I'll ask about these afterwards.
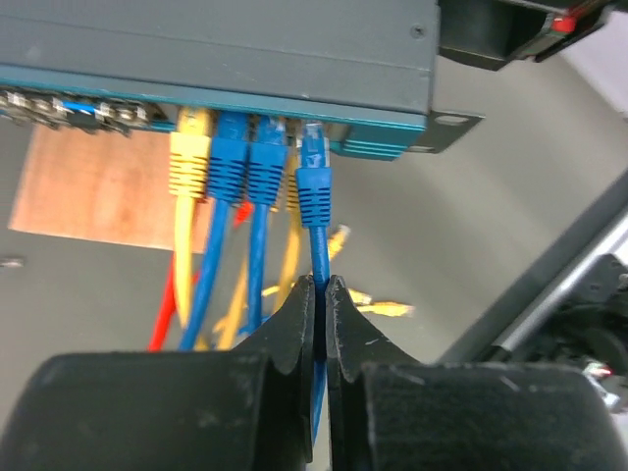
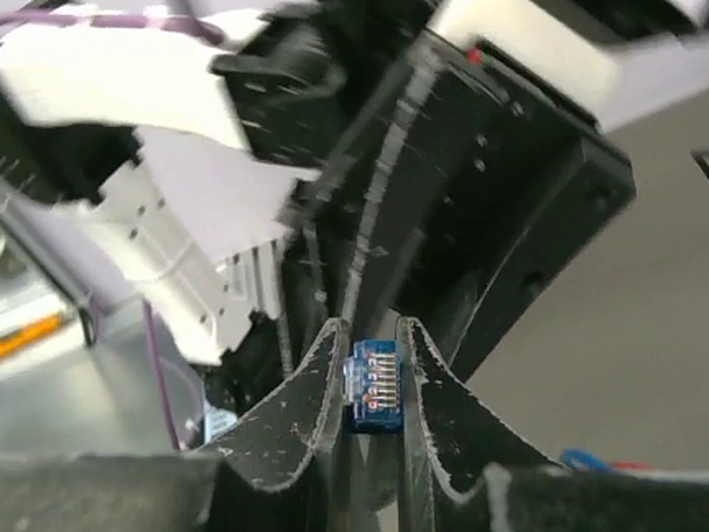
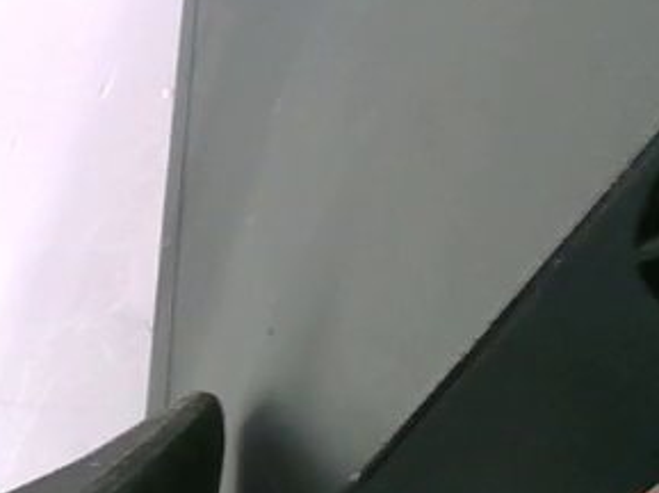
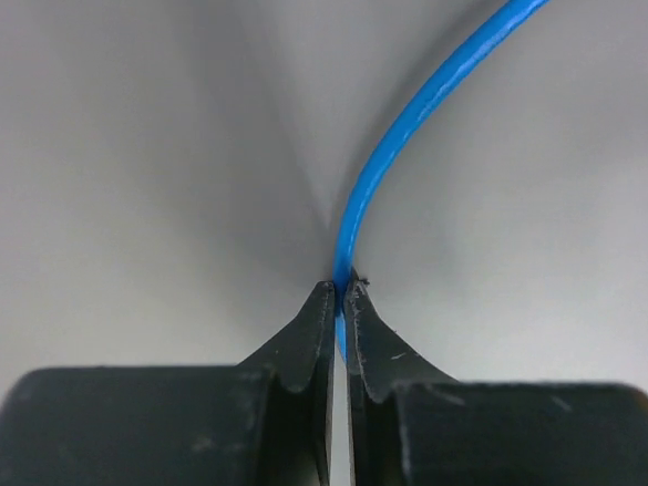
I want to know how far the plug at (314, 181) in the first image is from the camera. Approximately 14.2 cm.
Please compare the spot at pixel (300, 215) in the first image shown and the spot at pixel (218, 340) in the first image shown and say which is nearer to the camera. The spot at pixel (300, 215) in the first image shown.
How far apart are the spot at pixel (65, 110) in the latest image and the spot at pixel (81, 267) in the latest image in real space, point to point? Approximately 6.0 cm.
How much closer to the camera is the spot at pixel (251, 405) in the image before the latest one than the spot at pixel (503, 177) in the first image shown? 30.6 cm.
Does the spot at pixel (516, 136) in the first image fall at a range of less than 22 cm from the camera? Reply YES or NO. NO.
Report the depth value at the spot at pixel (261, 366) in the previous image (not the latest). Approximately 15.7 cm.
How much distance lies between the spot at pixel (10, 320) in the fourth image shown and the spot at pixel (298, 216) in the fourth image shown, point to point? Approximately 14.0 cm.
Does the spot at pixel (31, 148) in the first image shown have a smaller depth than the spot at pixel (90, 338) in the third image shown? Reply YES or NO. YES.
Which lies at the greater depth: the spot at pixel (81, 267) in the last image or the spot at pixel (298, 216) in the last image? The spot at pixel (81, 267) in the last image.
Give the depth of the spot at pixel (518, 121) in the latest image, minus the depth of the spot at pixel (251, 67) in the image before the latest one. -12.0 cm.
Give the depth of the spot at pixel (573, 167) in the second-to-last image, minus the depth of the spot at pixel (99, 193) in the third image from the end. -39.0 cm.
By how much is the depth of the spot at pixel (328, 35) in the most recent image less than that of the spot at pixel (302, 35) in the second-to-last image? 8.8 cm.
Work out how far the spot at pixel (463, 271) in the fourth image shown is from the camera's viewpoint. Approximately 13.8 cm.
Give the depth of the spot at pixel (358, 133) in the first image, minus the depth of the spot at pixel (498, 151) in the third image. 4.6 cm.
